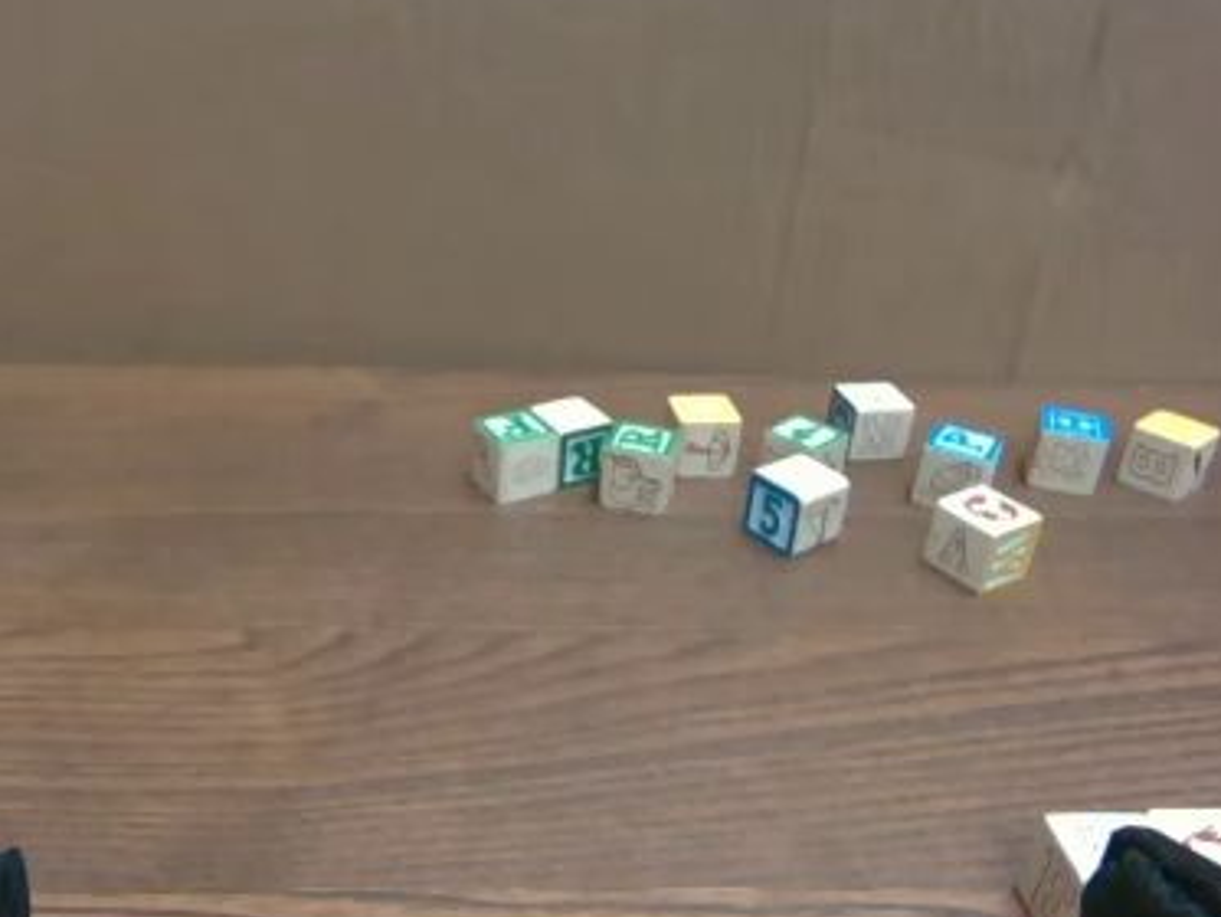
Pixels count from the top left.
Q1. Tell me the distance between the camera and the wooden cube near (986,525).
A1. 17 inches.

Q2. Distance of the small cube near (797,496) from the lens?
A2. 18 inches.

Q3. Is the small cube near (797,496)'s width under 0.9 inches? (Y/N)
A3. N.

